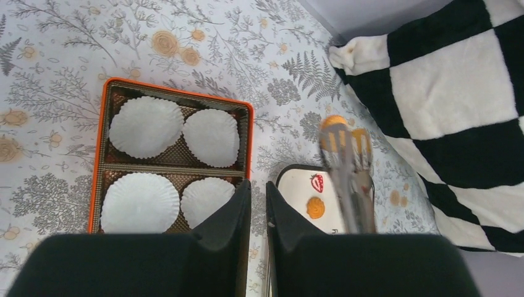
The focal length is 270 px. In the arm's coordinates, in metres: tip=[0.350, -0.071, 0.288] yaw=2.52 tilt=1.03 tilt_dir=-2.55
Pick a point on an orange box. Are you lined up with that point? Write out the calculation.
Orange box: at (175, 164)
Going straight down, the gripper lands at: (168, 173)
Offset right in the image ≈ 0.011 m
Offset up in the image ≈ 0.013 m
Image right, in the arm's axes = (cos(yaw), sin(yaw)) = (cos(2.52), sin(2.52)) = (-0.813, 0.582)
Image up, in the arm's axes = (-sin(yaw), cos(yaw)) = (-0.582, -0.813)
Move = offset right · image right + offset up · image up = 0.011 · (-0.813, 0.582) + 0.013 · (-0.582, -0.813) = (-0.017, -0.004) m
Target = tip + move = (0.350, -0.071) + (-0.017, -0.004) = (0.333, -0.075) m
Distance to move = √((-0.017)² + (-0.004)²) = 0.017 m
Lined up (within 0.02 m)? 0.017 < 0.02, so yes
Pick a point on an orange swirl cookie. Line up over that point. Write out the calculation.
Orange swirl cookie: at (315, 205)
Going straight down, the gripper lands at: (168, 173)
Offset right in the image ≈ 0.281 m
Offset up in the image ≈ -0.067 m
Image right, in the arm's axes = (cos(yaw), sin(yaw)) = (cos(2.52), sin(2.52)) = (-0.813, 0.582)
Image up, in the arm's axes = (-sin(yaw), cos(yaw)) = (-0.582, -0.813)
Move = offset right · image right + offset up · image up = 0.281 · (-0.813, 0.582) + (-0.067) · (-0.582, -0.813) = (-0.189, 0.218) m
Target = tip + move = (0.350, -0.071) + (-0.189, 0.218) = (0.161, 0.147) m
Distance to move = √((-0.189)² + 0.218²) = 0.289 m
Lined up already (within 0.02 m)? 0.289 ≥ 0.02, so no
